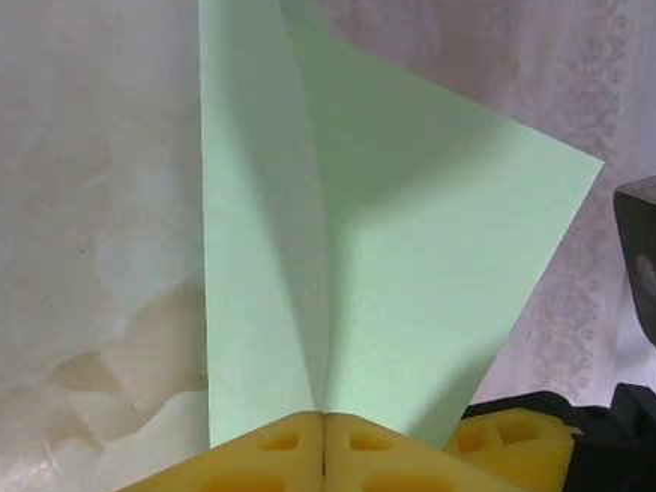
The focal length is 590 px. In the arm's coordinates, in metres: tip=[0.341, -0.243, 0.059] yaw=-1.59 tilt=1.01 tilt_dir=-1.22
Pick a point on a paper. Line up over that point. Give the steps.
Paper: pixel (386, 216)
Going straight down, the gripper lands at: (141, 381)
Error right in the image: about 0.022 m
Error up in the image: about 0.033 m
Image right, in the arm's axes = (cos(yaw), sin(yaw)) = (cos(-1.59), sin(-1.59)) = (-0.019, -1.000)
Image up, in the arm's axes = (-sin(yaw), cos(yaw)) = (1.000, -0.019)
Move = error right * image right + error up * image up = 0.022 * (-0.019, -1.000) + 0.033 * (1.000, -0.019) = (0.033, -0.023) m
Target = tip + move = (0.341, -0.243) + (0.033, -0.023) = (0.374, -0.266) m
Length of the move = sqrt(0.033^2 + (-0.023)^2) = 0.040 m
Lined up to begin with (within 0.02 m)? 0.040 >= 0.02, so no
